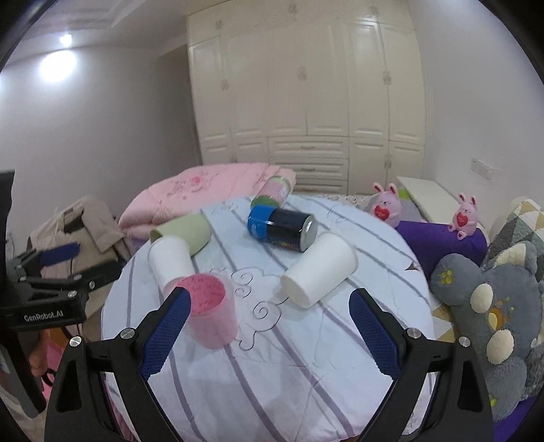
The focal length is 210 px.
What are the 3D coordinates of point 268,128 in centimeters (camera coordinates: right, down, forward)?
(0.2, -102.2, 186.4)

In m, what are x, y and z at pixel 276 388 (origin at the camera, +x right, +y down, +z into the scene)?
(0.008, 0.149, 0.162)

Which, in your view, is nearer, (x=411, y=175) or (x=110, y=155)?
(x=411, y=175)

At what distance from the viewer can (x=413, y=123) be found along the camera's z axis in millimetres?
1398

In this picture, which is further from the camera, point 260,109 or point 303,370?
point 260,109

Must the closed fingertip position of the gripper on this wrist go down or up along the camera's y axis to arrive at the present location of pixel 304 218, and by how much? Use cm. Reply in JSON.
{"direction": "up", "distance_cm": 5.9}

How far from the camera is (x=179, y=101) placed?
109.74 inches

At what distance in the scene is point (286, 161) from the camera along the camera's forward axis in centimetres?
199.9

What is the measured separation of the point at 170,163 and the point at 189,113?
1.102m

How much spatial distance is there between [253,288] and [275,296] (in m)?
0.035

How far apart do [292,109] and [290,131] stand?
8.38 inches

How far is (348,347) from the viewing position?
0.190 m

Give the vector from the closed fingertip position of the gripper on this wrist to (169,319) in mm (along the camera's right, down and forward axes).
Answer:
(-47, 3, -47)

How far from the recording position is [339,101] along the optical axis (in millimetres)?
1538

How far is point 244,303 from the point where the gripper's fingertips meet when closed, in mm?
151

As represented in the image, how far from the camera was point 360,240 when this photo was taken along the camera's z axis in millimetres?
355

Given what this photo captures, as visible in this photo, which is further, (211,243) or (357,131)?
(357,131)

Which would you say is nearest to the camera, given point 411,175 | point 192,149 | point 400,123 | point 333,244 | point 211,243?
point 333,244

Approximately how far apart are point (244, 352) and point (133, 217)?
1.151 metres

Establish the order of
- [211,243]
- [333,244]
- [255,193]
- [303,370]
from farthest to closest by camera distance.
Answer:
[255,193] → [211,243] → [333,244] → [303,370]

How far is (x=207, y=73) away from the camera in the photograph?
5.478 feet

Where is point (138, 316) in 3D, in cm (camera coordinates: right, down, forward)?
(-18.7, 11.9, 24.2)

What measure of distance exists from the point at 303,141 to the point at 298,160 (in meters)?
0.202

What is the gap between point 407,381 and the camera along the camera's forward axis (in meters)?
0.041

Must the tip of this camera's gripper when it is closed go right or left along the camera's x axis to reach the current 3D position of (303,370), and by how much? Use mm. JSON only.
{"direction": "right", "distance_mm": 34}

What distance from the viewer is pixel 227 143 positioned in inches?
81.03

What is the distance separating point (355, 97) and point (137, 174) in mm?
2652
